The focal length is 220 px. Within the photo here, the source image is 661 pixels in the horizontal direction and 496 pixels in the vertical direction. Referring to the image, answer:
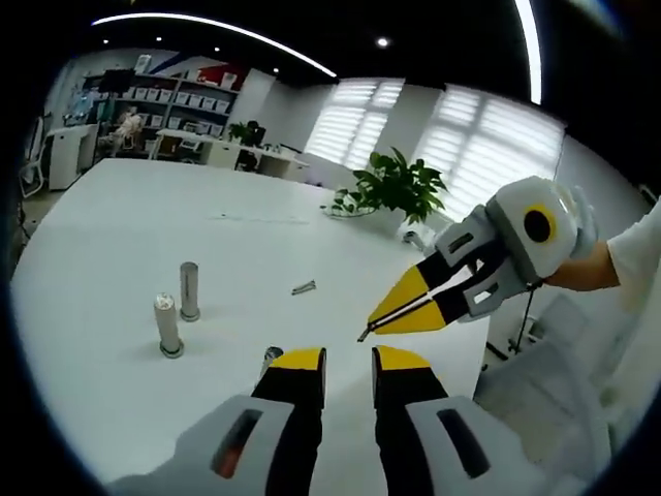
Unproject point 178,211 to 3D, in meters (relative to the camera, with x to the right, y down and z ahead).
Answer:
(-0.369, -0.090, 0.372)

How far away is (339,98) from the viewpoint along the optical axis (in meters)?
3.591

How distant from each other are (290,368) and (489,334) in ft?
8.379

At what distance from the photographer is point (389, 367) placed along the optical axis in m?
0.083

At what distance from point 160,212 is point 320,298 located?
15.17 inches

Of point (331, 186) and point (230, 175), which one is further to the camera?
point (331, 186)

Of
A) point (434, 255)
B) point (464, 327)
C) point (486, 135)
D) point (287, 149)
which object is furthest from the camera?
point (287, 149)

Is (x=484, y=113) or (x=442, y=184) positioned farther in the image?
(x=484, y=113)

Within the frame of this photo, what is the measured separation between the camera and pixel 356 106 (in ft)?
10.822

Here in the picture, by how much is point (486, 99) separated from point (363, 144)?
81.37 inches

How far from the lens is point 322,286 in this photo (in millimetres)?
372

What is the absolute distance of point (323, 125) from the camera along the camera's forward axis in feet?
12.565

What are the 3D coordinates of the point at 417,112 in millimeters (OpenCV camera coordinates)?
(1014, -1967, 2491)

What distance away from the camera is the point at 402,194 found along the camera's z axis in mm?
855

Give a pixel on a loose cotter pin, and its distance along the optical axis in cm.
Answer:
[302,287], 34.3 cm

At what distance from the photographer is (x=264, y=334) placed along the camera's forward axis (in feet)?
0.747

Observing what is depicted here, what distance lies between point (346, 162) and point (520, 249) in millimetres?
3626

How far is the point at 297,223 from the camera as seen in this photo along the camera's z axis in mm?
605
